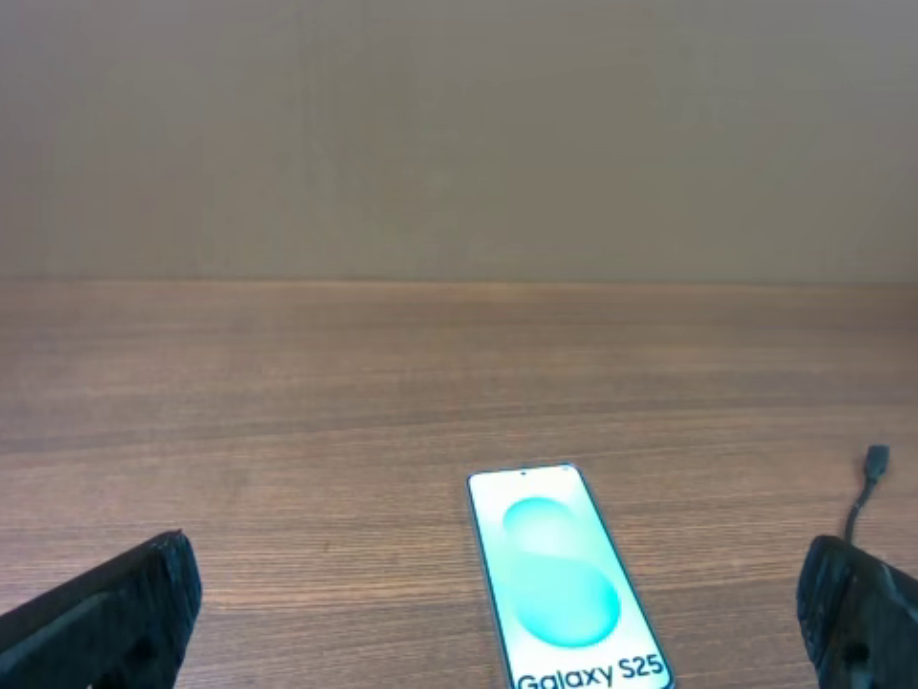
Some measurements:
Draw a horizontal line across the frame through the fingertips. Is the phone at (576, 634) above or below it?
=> below
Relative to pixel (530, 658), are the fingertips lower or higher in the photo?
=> higher
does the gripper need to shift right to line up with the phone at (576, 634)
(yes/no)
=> yes
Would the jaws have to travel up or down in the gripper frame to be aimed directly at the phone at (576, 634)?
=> down
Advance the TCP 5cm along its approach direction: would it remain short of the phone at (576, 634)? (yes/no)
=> yes
